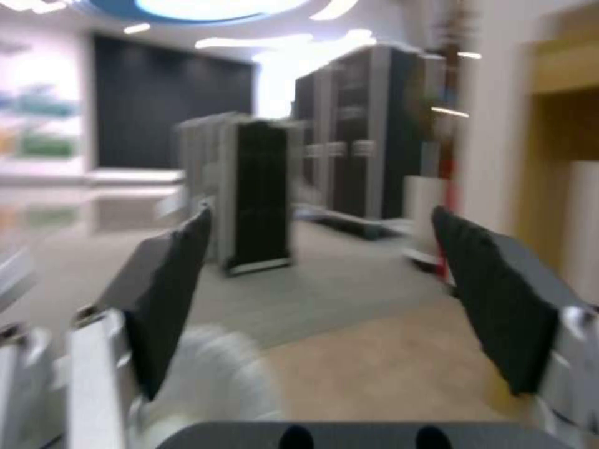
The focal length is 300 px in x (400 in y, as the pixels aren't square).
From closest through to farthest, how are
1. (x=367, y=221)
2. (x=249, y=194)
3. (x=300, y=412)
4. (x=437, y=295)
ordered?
(x=300, y=412)
(x=437, y=295)
(x=249, y=194)
(x=367, y=221)

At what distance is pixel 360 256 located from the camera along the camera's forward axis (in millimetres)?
2147

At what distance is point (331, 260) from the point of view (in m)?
2.084

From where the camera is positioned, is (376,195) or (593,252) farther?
(376,195)

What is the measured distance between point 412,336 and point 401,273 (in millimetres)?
674

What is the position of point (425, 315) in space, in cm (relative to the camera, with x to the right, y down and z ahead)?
(54.9, 30.1, 130.0)

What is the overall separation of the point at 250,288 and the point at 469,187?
119.5 centimetres

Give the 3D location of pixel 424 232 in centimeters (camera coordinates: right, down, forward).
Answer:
(77.4, 3.7, 184.5)

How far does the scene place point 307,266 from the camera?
199.2 centimetres

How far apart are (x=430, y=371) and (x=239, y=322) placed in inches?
30.64

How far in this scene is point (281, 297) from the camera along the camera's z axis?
1.552m

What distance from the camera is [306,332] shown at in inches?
48.05

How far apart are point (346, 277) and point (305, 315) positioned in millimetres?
493

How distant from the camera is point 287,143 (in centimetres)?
192.7

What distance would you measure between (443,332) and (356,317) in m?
0.352

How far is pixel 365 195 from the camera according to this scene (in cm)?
280.2

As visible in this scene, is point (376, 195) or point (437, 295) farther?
point (376, 195)

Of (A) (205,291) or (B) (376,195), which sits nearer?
(A) (205,291)

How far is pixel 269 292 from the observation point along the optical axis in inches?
63.26

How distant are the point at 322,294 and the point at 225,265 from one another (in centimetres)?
61.0

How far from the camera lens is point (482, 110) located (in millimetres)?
1368

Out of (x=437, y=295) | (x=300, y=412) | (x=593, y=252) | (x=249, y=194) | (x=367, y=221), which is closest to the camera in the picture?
(x=300, y=412)

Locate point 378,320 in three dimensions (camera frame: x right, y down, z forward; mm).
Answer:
(337, 311, 1276)
